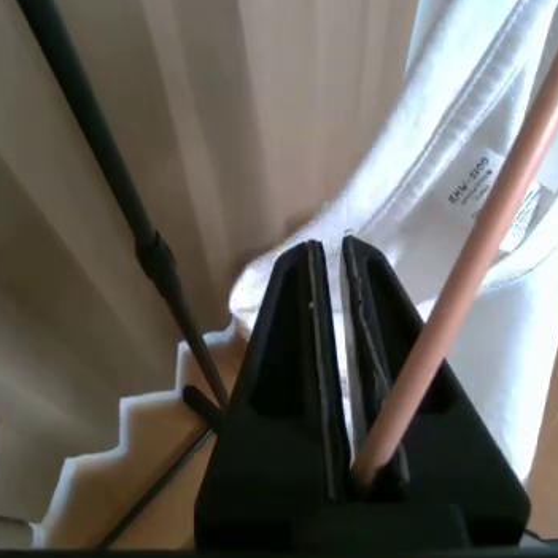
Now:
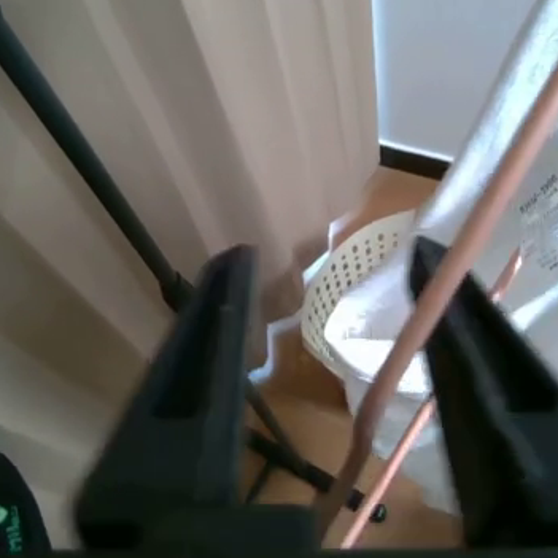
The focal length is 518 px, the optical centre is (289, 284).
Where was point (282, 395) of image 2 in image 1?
[238, 366]
